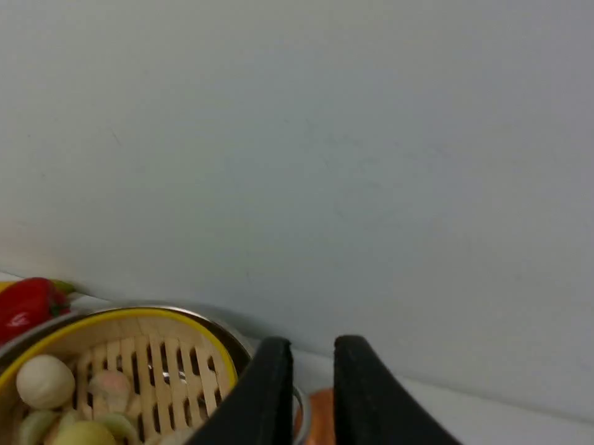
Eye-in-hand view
Between the point at <344, 237> and the point at <390, 96>, the one more in the foreground is the point at <390, 96>.
The estimated distance from the point at <30, 240> to the point at <55, 55> is 273 mm.
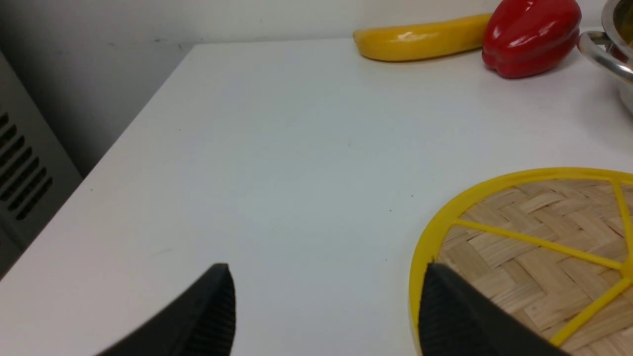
Between the point at <576, 315> and the point at <8, 309>, the one more in the foreground is the point at <576, 315>.
The estimated distance from the point at <8, 309> to the point at <562, 290> is 333 mm.
